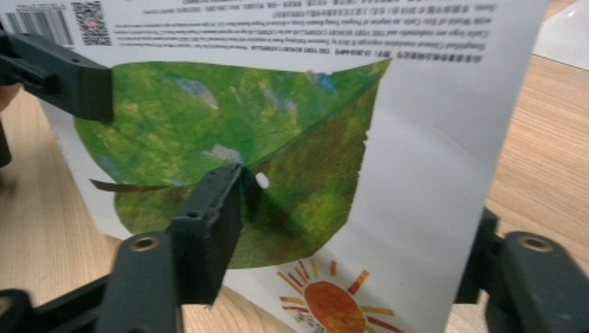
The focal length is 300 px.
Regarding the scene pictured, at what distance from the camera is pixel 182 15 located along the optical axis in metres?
0.094

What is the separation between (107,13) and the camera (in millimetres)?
108

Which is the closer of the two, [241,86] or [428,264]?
[428,264]

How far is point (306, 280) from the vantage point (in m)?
0.110

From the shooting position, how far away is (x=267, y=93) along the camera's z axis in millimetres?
91

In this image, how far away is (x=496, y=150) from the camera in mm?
67

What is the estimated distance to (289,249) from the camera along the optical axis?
108 millimetres

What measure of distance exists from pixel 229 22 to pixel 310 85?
3.1cm

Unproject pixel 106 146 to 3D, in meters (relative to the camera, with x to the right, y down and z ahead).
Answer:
(-0.087, -0.010, 0.139)

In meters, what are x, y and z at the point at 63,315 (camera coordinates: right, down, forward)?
(-0.046, 0.030, 0.060)

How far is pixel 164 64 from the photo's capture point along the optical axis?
10.6 centimetres

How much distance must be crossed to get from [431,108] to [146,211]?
0.132m

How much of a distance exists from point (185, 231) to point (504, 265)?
67 millimetres

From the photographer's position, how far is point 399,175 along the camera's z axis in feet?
0.260

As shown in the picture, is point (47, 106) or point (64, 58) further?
point (47, 106)

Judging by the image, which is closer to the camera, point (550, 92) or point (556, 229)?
point (556, 229)

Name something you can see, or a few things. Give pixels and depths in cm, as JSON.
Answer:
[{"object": "leaf cover", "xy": [278, 139], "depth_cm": 9.6}]

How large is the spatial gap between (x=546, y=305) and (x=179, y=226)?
0.068 m
